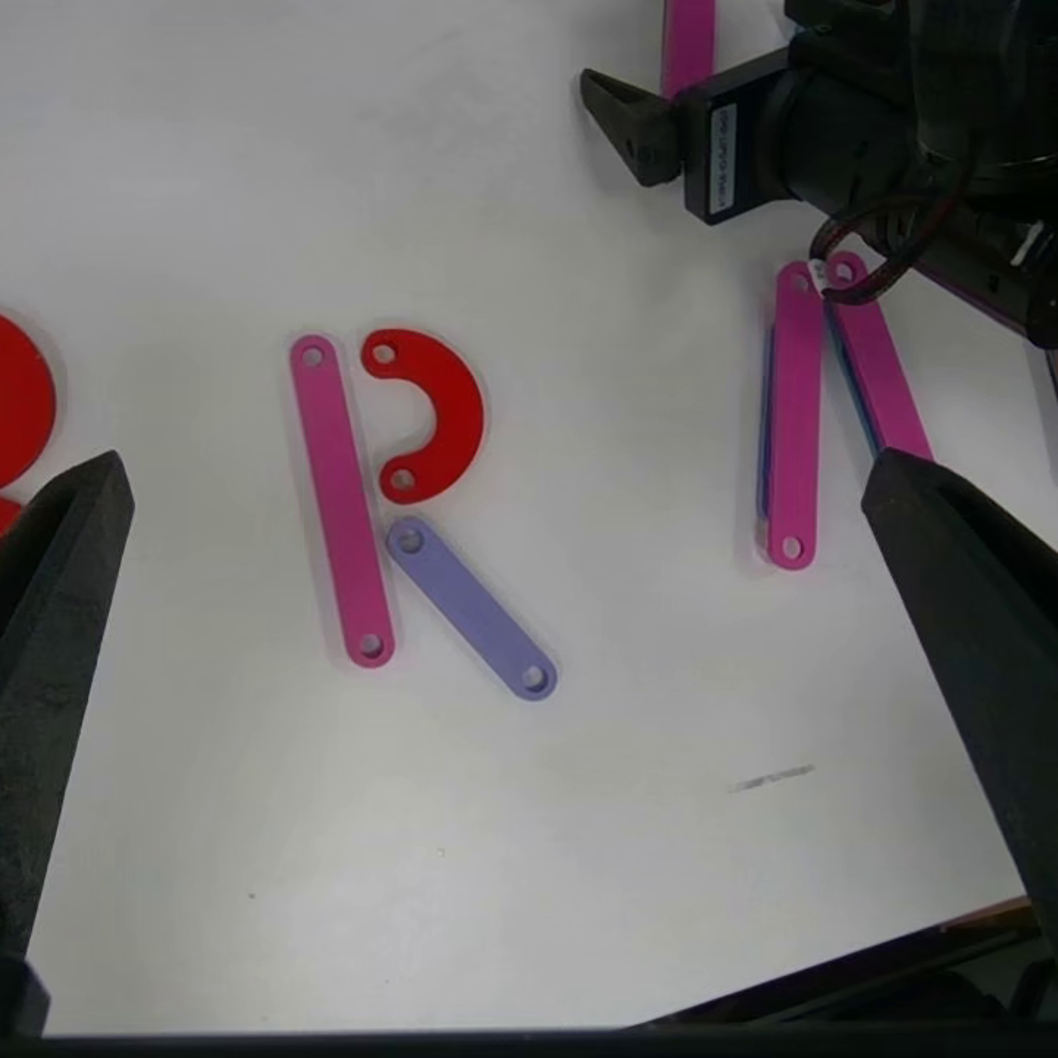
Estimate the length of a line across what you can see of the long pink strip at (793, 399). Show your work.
Actual size: about 13.1 cm
Edge pixels: (786, 569), (799, 262)
Size in the image = sqrt((799 - 786)^2 + (569 - 262)^2) = 307 px
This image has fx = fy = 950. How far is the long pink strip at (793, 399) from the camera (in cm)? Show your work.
Distance = focal length * actual size / size in the image = 950 * 13.1 / 307 = 40.5 cm
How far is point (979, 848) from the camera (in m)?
0.387
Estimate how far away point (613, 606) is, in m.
0.377
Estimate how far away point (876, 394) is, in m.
0.398
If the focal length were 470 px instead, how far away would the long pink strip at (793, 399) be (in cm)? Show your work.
Distance = focal length * actual size / size in the image = 470 * 13.1 / 307 = 20.1 cm
